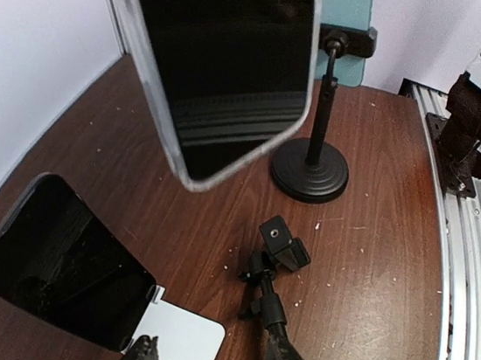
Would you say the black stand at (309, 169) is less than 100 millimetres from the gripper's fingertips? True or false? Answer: False.
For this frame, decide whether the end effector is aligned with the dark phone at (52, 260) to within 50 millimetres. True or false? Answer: False.
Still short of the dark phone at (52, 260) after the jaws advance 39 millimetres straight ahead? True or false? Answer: True.
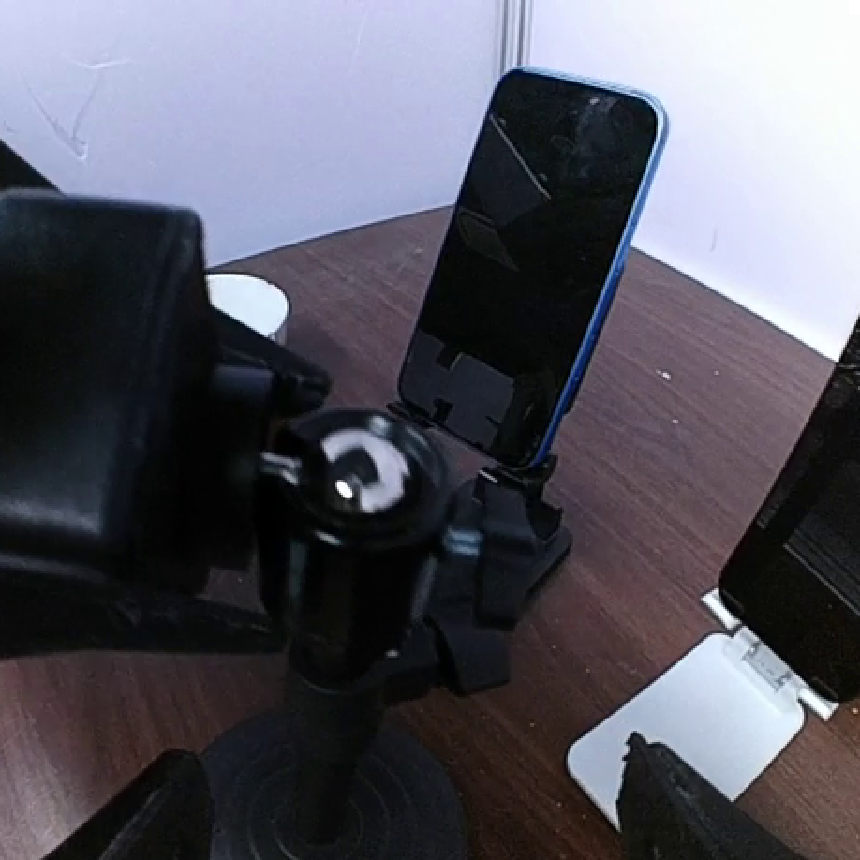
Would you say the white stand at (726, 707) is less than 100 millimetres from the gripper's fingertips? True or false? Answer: False.
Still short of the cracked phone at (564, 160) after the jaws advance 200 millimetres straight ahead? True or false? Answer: False.
